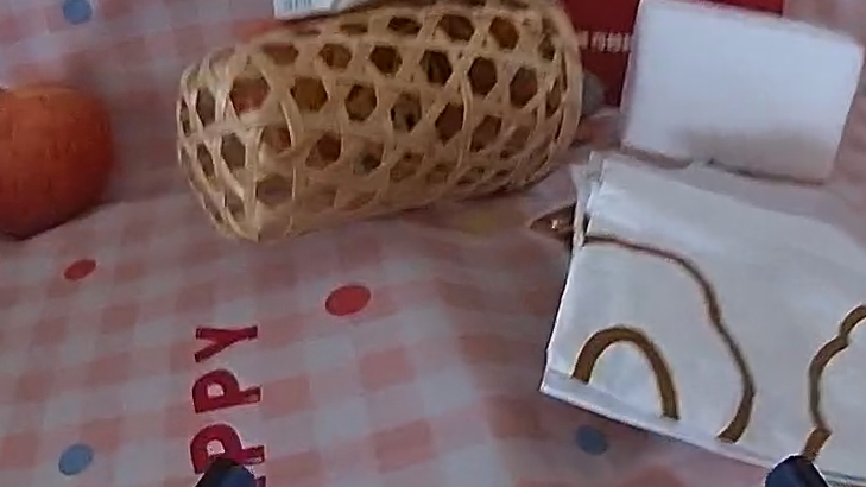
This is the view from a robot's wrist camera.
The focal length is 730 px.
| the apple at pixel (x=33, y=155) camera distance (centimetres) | 26.5 |
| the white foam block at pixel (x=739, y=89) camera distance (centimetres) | 29.6 |
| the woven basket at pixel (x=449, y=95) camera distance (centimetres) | 23.5 |
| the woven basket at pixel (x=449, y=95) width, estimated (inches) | 2.8 |
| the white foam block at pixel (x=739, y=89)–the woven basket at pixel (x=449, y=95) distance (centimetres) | 13.5 |
